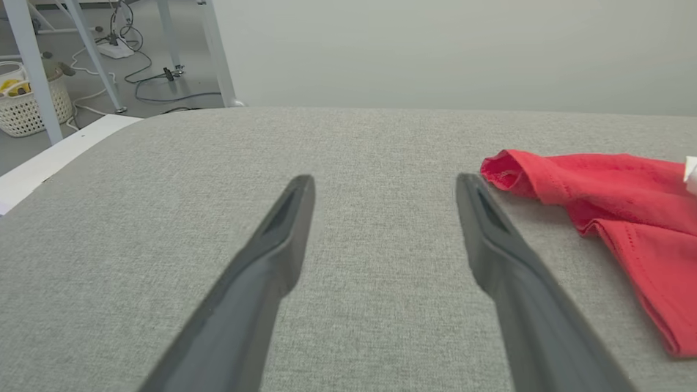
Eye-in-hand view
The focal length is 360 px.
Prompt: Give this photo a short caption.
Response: A robot gripper reaches over a grey fabric surface with a red cloth lying to the right.

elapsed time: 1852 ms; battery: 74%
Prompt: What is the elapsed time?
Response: The elapsed time is 1852 ms.

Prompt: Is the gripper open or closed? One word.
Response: Open

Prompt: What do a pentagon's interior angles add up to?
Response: 540 degrees

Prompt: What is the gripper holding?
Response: Nothing

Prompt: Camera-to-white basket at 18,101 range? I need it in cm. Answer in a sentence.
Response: The z-distance from the camera to the white basket at 18,101 is 107.1 cm.

